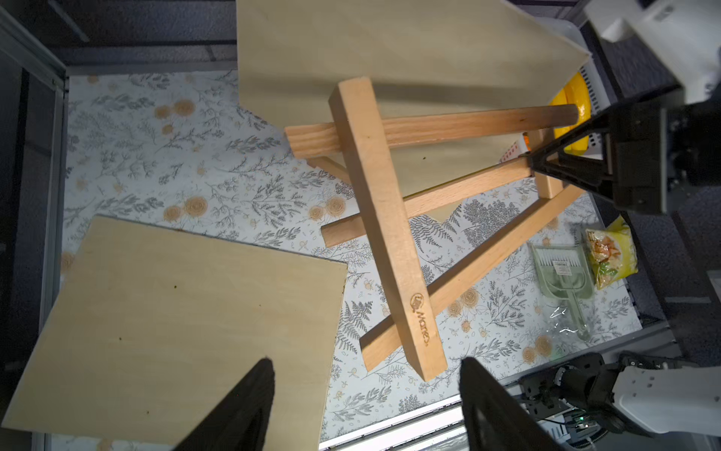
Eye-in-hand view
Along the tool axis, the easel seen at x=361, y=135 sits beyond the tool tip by 0.09 meters.
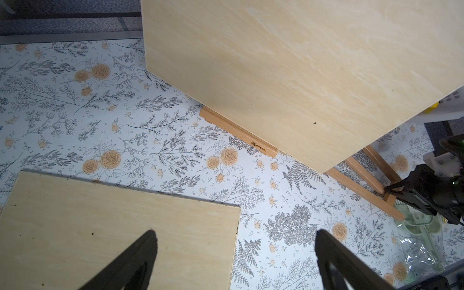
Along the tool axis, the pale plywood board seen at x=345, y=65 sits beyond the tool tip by 0.18 meters.
